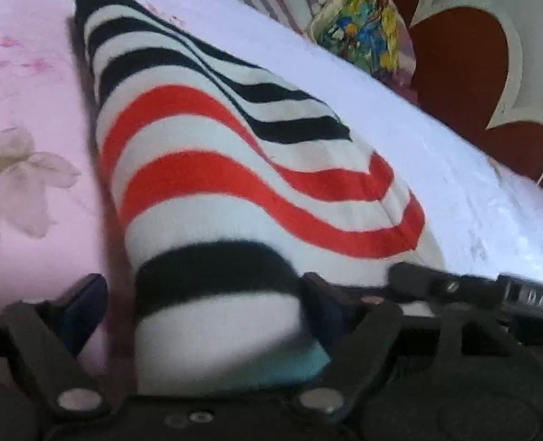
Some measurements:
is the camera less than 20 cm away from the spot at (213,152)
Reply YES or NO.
YES
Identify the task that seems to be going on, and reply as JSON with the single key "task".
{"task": "handling a piece of striped fabric on a bed"}
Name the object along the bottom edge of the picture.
It is a dark mechanical gripper.
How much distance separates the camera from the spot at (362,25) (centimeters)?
approx. 137.7 cm
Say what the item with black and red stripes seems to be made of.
It seems to be made of soft knit fabric.
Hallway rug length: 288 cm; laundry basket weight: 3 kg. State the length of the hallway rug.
288 cm
